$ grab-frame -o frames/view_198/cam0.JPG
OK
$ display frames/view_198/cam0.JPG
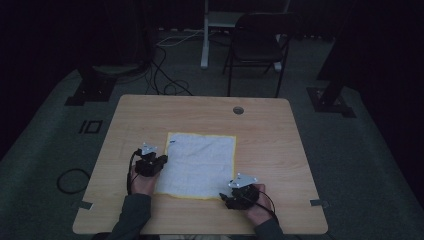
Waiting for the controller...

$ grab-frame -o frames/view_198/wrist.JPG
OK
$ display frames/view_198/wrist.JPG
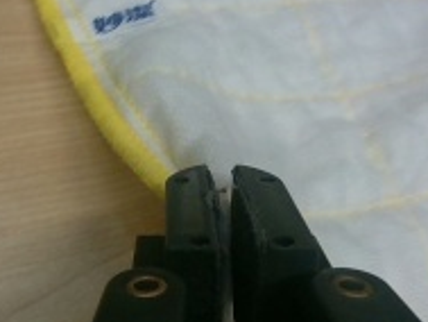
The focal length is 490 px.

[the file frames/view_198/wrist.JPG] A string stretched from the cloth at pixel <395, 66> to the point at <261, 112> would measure 6.6 centimetres.
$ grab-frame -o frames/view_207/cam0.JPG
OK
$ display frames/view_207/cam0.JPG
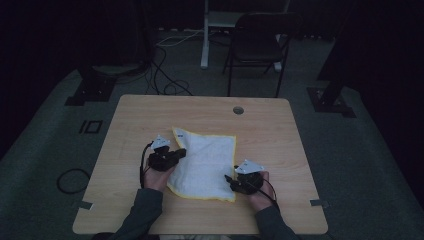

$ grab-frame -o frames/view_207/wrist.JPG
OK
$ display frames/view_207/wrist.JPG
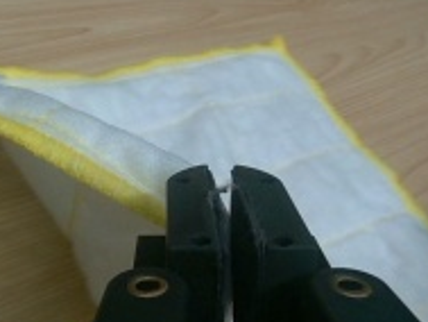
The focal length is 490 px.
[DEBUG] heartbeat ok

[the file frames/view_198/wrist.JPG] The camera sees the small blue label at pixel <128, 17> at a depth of 17.2 centimetres.
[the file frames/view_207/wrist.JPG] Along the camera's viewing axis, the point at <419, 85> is 37.0 centimetres out.
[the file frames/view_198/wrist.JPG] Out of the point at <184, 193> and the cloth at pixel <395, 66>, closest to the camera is the point at <184, 193>.
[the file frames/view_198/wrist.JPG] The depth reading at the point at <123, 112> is 14.3 centimetres.
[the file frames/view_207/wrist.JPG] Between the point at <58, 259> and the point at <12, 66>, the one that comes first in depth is the point at <58, 259>.
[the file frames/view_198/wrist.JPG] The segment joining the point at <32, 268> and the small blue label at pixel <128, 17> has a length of 9.4 centimetres.
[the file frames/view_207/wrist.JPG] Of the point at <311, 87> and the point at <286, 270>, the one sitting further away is the point at <311, 87>.
